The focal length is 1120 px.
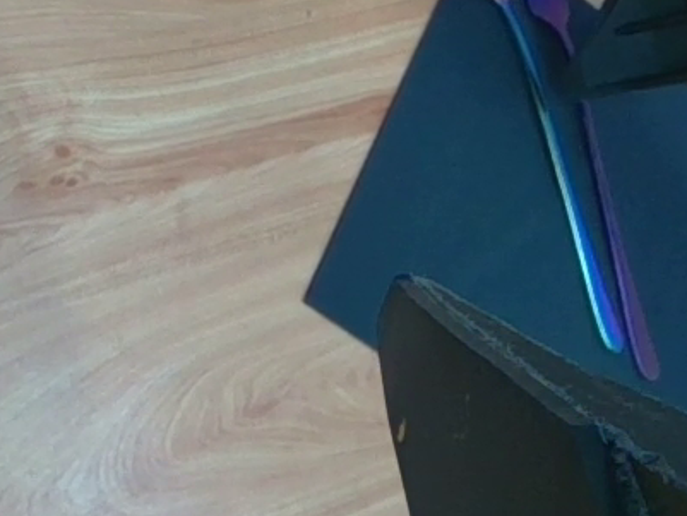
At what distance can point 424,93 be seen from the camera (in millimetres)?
475

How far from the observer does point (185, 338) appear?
1.310 feet

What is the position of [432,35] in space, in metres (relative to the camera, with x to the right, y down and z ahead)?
(0.035, -0.094, 0.482)

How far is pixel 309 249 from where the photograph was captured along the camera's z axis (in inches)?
17.07

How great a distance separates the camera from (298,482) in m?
0.417

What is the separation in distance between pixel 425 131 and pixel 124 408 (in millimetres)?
175

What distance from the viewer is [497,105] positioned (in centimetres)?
49.6

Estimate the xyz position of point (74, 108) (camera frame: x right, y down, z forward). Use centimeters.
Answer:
(-9.5, -5.3, 38.7)

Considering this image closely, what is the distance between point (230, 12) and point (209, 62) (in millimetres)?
24

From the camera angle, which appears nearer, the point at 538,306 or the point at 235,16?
the point at 235,16

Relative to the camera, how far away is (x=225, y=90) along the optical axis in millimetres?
422

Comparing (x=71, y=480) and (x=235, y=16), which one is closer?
(x=71, y=480)

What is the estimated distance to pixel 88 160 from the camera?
0.387 meters

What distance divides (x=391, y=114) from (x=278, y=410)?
0.131m

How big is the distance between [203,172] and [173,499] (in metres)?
0.118

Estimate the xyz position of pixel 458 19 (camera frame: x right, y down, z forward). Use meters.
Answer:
(0.047, -0.102, 0.491)

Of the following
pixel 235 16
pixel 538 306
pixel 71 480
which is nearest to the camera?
pixel 71 480

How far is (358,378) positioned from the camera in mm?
438

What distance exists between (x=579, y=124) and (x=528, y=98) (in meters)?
0.028

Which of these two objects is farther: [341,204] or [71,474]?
[341,204]

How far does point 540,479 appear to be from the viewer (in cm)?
10.7

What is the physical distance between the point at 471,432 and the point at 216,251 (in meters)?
0.294

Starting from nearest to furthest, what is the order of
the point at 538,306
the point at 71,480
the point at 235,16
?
the point at 71,480 → the point at 235,16 → the point at 538,306
